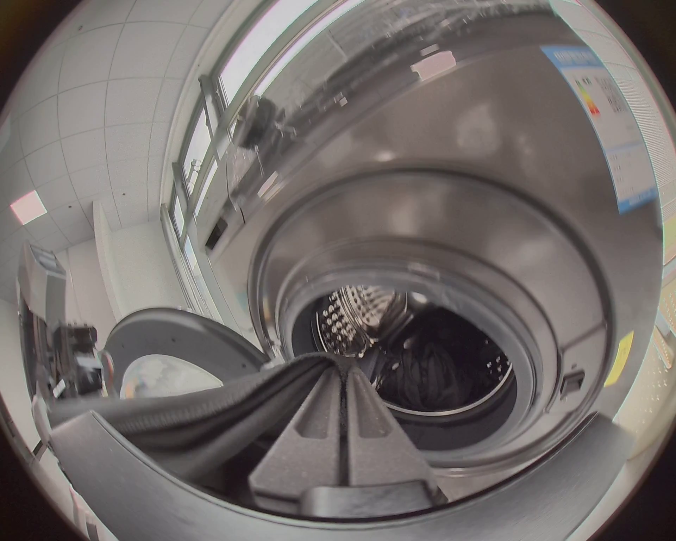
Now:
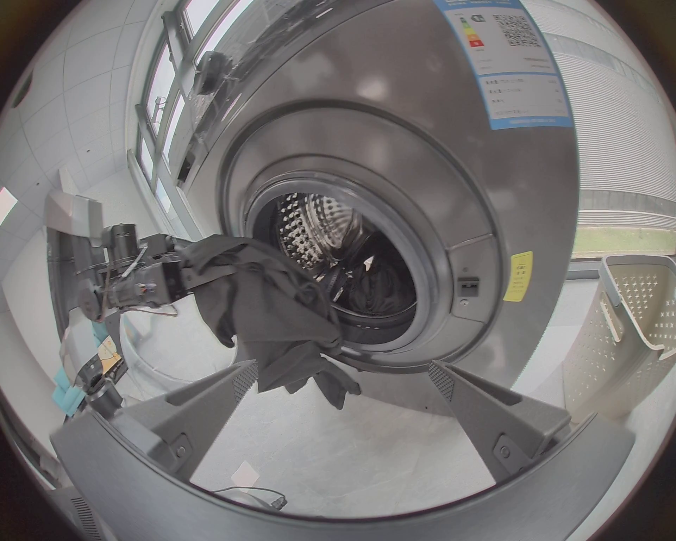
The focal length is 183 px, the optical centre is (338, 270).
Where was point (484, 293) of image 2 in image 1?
[584, 384]
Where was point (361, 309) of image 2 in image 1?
[413, 403]
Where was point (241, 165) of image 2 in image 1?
[287, 241]
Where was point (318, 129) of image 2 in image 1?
[414, 202]
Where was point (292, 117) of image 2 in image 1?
[373, 183]
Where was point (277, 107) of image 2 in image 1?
[349, 169]
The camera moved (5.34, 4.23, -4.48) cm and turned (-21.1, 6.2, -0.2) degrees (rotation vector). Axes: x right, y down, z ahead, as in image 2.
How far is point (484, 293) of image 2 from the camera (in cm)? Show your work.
Same point in image 1: (584, 384)
Lens distortion: too large to triangulate
Depth: about 14.8 cm
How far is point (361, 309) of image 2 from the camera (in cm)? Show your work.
Same point in image 1: (413, 403)
Lens distortion: too large to triangulate
Depth: about 40.0 cm
